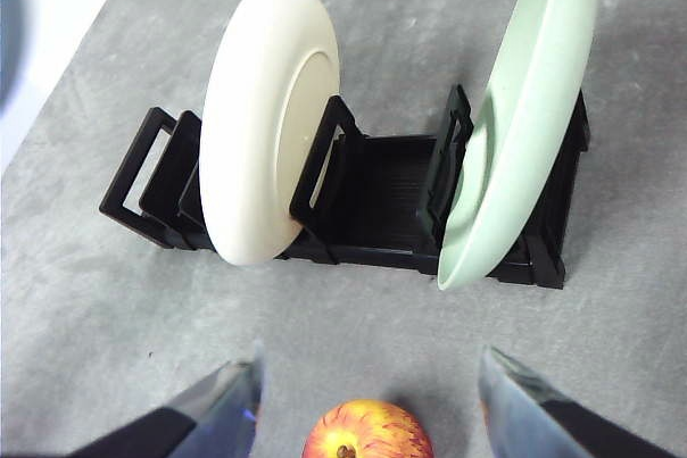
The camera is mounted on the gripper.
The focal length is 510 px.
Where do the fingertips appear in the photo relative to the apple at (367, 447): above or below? above
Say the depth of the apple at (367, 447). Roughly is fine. 0.27 metres
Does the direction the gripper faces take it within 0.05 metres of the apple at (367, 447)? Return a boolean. false
